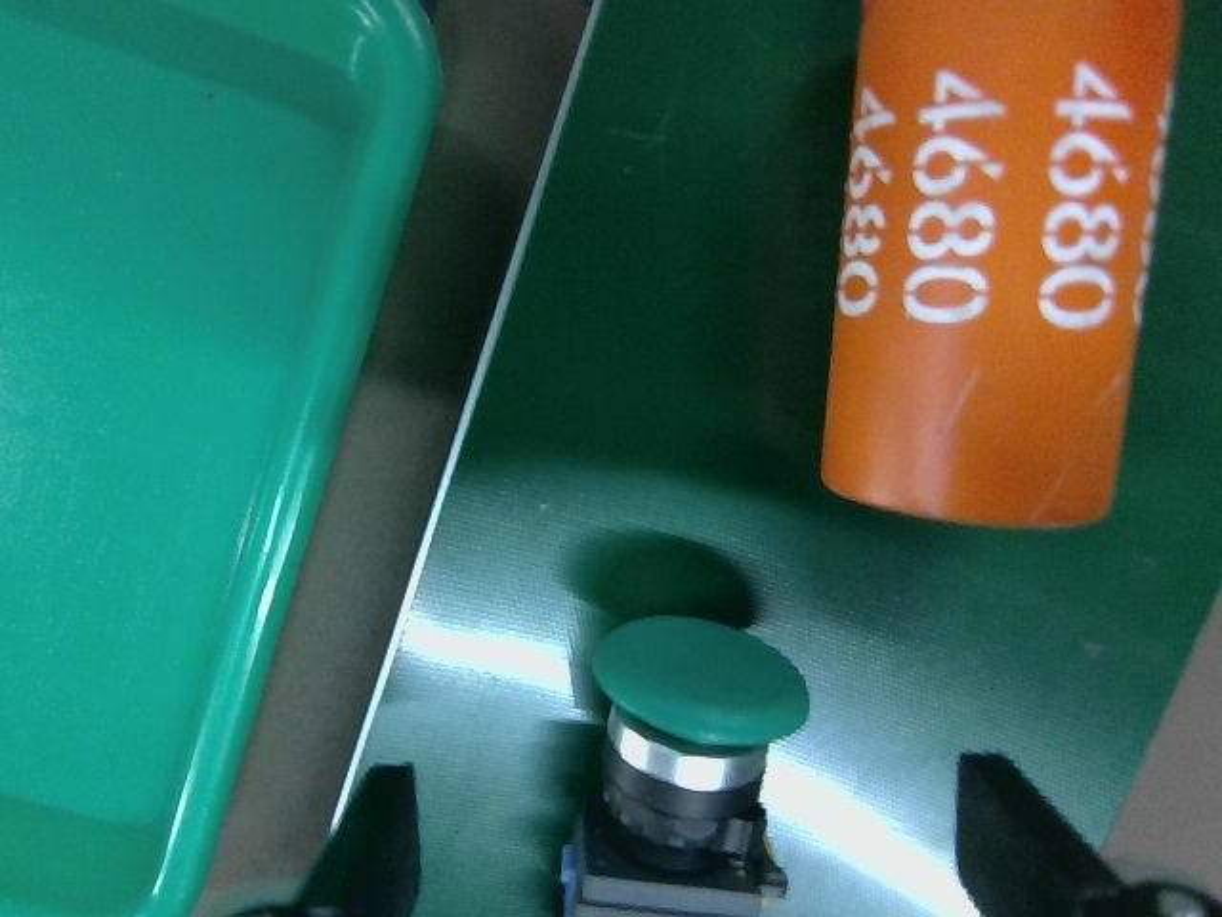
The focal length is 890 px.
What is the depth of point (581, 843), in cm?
15.7
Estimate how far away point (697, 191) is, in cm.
15.6
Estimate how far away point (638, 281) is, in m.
0.158
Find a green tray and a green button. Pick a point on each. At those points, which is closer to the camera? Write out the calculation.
Green tray: pixel (210, 157), depth ≈ 21.6 cm
Green button: pixel (707, 682), depth ≈ 15.0 cm
Comparison: 15.0 < 21.6
Closer: green button
